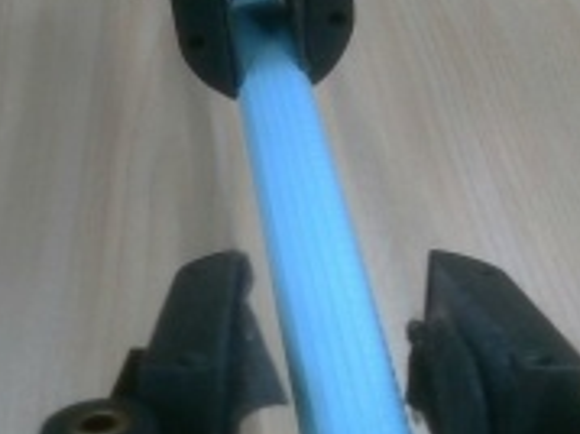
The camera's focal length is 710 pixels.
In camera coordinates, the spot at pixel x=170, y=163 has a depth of 18.4 centimeters.
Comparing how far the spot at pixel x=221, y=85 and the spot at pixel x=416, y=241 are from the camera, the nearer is the spot at pixel x=221, y=85.
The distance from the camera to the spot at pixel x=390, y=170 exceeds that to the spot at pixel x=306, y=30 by 5.7 centimeters.
